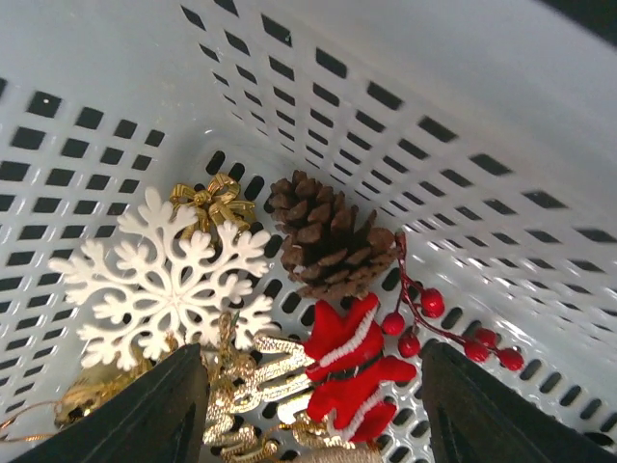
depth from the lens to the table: I can't find the table in this picture.
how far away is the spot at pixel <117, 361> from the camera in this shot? 15.3 centimeters.
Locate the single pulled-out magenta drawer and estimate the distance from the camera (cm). The camera can't see the single pulled-out magenta drawer from here.
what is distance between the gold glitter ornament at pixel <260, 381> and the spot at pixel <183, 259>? 6.2 centimeters.
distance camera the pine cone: 12.3 centimeters.
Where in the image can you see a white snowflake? <167, 280>
